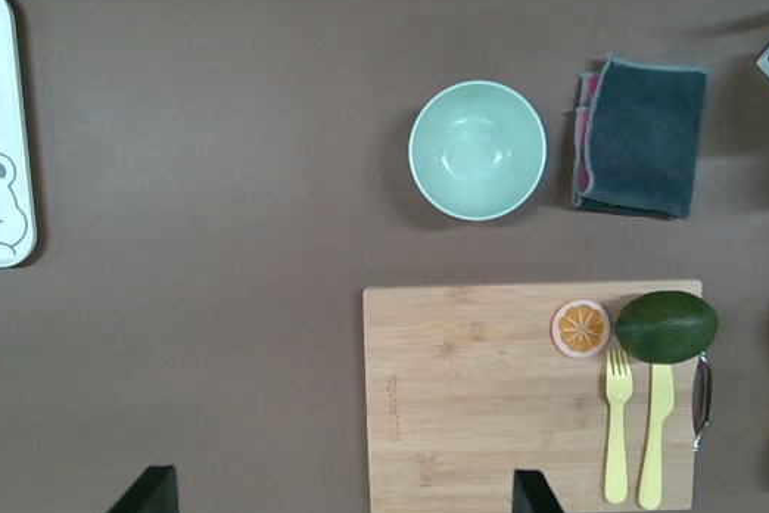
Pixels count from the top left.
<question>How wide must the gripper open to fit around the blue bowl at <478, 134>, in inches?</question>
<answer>4.7 inches</answer>
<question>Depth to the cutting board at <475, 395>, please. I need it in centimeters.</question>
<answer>56.6 centimeters</answer>
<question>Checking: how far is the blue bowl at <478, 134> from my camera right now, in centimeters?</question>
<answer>53.3 centimeters</answer>
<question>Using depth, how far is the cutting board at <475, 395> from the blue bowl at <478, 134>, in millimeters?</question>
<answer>253 millimeters</answer>
